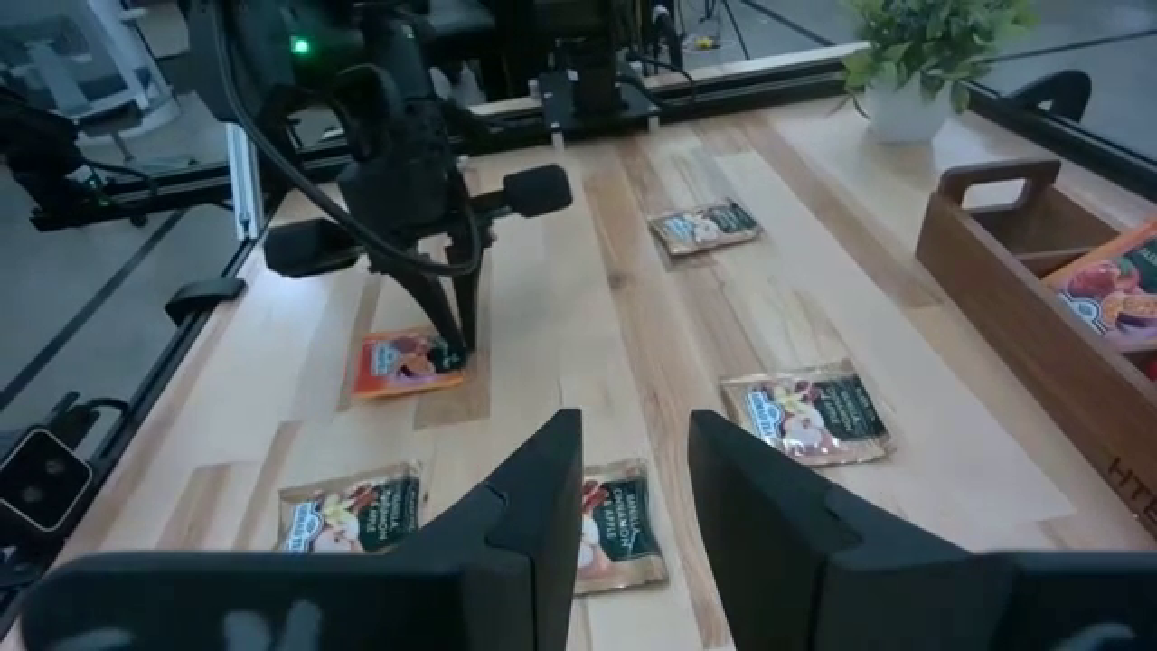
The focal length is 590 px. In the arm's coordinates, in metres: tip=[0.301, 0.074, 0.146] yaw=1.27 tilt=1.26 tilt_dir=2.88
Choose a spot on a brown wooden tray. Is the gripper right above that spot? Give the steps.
Brown wooden tray: at (995, 246)
Going straight down, the gripper lands: below the image
Offset right in the image ≈ 0.214 m
Offset up in the image ≈ 0.214 m
Image right, in the arm's axes = (cos(yaw), sin(yaw)) = (cos(1.27), sin(1.27)) = (0.296, 0.955)
Image up, in the arm's axes = (-sin(yaw), cos(yaw)) = (-0.955, 0.296)
Move = offset right * image right + offset up * image up = 0.214 * (0.296, 0.955) + 0.214 * (-0.955, 0.296) = (-0.141, 0.268) m
Goal = tip + move = (0.301, 0.074) + (-0.141, 0.268) = (0.160, 0.342) m
Length of the move = sqrt((-0.141)^2 + 0.268^2) = 0.303 m
Lined up (within 0.02 m)? 0.303 >= 0.02, so no
